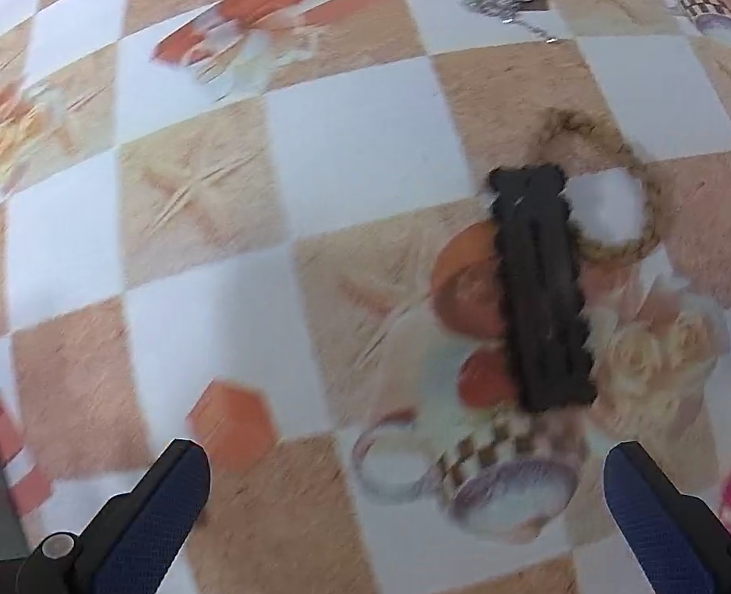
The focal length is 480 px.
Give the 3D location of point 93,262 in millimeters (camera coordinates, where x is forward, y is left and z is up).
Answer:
(167, 107, 14)

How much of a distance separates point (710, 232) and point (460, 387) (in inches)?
4.66

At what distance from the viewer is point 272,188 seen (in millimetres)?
166

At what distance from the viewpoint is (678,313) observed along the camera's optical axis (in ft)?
0.488

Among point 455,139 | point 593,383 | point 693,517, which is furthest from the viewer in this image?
point 455,139

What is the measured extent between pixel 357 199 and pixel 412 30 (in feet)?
0.262

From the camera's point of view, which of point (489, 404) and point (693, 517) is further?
point (489, 404)

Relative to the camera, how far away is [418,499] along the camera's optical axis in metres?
0.144

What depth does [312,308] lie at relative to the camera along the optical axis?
158 mm

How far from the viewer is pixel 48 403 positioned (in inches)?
6.25

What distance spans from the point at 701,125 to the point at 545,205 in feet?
0.321

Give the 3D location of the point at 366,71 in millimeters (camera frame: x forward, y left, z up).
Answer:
(173, 1, 88)

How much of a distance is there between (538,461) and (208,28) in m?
0.219

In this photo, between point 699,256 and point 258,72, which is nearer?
point 699,256

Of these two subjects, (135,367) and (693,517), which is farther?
(135,367)

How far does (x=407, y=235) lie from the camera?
0.524 ft

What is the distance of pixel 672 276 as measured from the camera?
151 mm

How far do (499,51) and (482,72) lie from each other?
0.015m

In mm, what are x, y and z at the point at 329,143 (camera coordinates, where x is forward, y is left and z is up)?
(168, 14, 55)

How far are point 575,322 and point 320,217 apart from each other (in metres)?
0.092

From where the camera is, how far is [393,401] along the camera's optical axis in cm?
15.1

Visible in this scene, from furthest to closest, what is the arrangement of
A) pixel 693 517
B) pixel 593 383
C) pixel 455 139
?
pixel 455 139 > pixel 593 383 > pixel 693 517

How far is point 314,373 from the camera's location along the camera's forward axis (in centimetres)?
15.4
